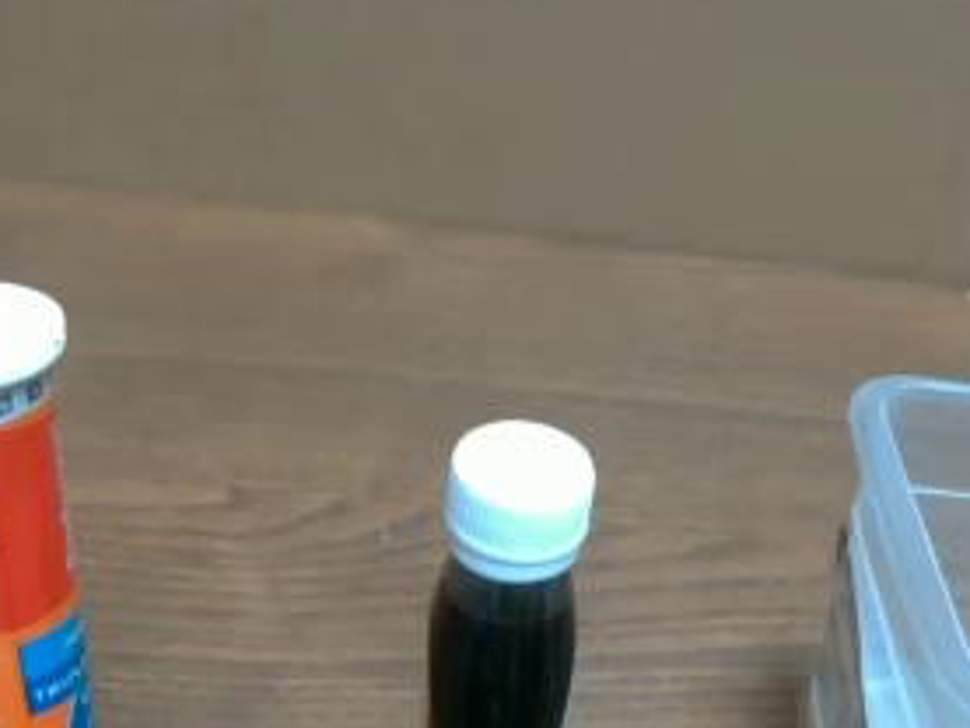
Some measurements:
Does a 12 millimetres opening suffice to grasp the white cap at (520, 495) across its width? no
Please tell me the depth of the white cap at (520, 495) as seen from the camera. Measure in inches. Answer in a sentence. Seen from the camera, the white cap at (520, 495) lies at a depth of 8.7 inches.
